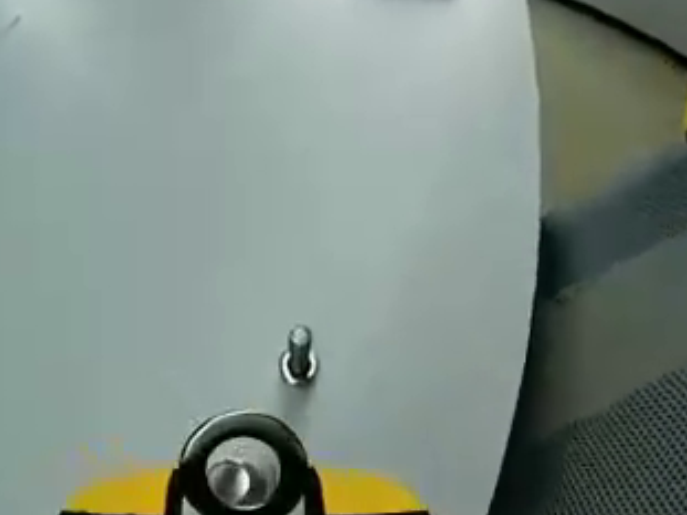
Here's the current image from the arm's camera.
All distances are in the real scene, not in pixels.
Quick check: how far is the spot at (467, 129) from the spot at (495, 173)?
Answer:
about 4.4cm
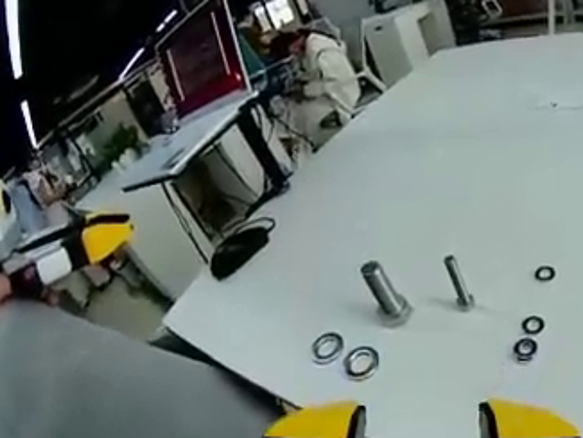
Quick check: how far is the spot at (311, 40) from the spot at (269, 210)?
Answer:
about 195.4cm
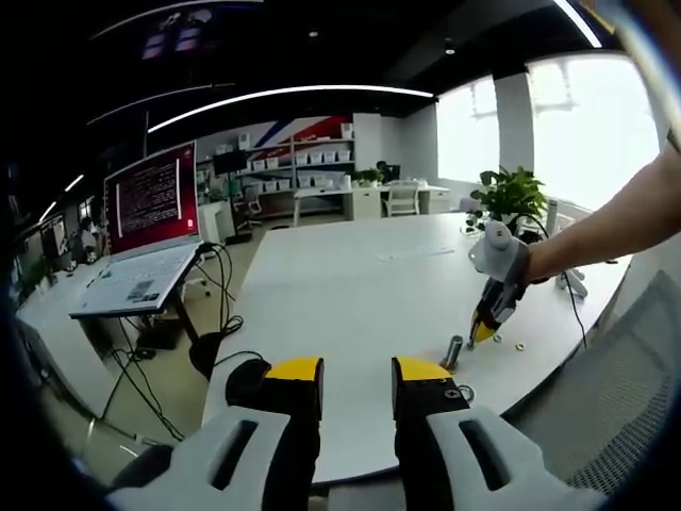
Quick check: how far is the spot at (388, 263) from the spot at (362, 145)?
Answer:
about 569.4cm
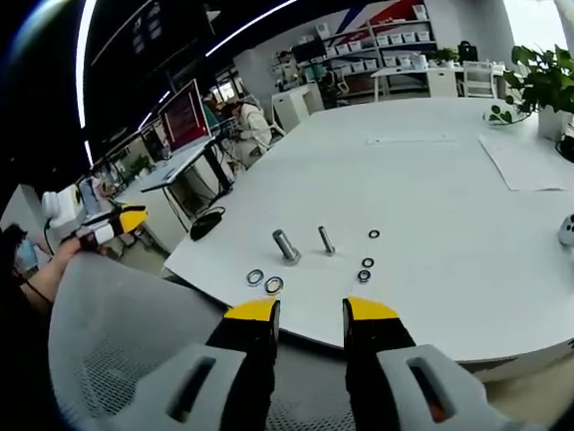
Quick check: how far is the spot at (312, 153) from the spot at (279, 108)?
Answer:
about 335.0cm
